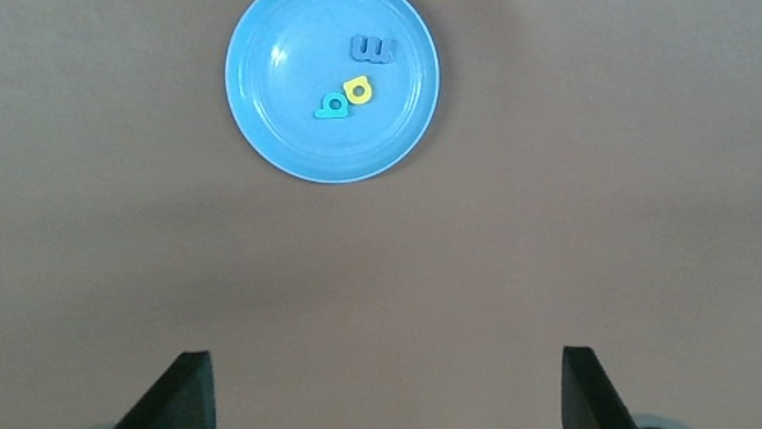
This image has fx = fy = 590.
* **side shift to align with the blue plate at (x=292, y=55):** left: 11.9 cm
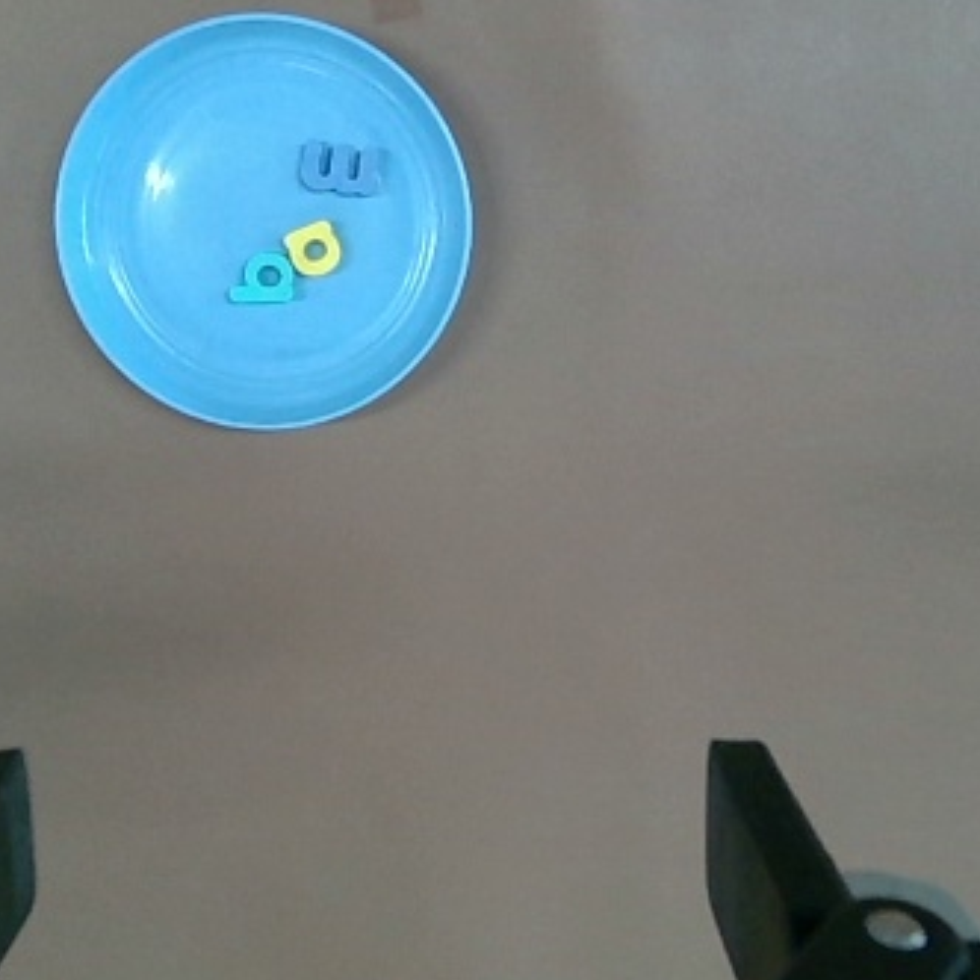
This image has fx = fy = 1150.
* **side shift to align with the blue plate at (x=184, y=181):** left: 11.8 cm
